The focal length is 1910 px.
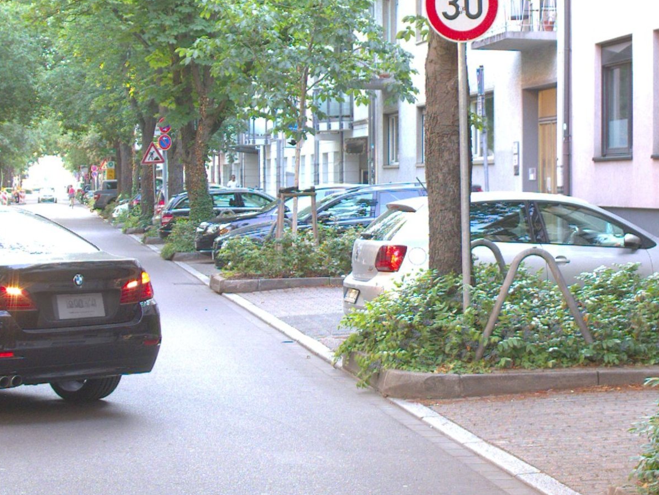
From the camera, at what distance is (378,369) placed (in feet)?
48.0

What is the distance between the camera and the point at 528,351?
14.2 meters

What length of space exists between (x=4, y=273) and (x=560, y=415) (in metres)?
3.86

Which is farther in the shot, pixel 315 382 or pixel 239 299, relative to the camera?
pixel 239 299

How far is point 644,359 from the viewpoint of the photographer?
47.8 feet

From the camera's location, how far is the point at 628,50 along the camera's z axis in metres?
31.5

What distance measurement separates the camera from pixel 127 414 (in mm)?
13014

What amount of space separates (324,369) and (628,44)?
1644 centimetres

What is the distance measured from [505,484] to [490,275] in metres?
5.42

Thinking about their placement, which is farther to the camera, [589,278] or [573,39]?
[573,39]

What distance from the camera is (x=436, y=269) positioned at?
17.3 meters

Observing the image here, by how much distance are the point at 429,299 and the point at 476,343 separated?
2.87ft

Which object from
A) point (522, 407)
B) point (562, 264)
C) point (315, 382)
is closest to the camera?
point (522, 407)

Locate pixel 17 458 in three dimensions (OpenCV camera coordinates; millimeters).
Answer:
(-1756, 1178, 10711)

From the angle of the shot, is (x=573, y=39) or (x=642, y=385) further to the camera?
(x=573, y=39)

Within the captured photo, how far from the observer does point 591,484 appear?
32.9ft

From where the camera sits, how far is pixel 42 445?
1135 centimetres

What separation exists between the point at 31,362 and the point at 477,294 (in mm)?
4278

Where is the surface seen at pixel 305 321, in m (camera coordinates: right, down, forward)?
(-0.28, 0.84, 21.74)

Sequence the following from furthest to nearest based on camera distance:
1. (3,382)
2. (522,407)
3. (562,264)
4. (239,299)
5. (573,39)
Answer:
1. (573,39)
2. (239,299)
3. (562,264)
4. (522,407)
5. (3,382)

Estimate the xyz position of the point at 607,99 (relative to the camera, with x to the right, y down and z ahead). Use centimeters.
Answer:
(471, -249, 3245)

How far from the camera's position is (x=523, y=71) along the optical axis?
3878cm

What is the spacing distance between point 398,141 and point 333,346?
35.6 metres
